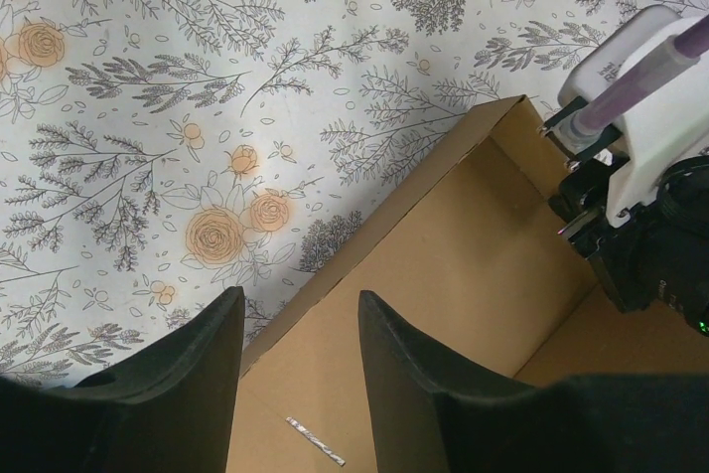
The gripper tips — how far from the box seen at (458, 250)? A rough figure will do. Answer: Close to 204 mm.
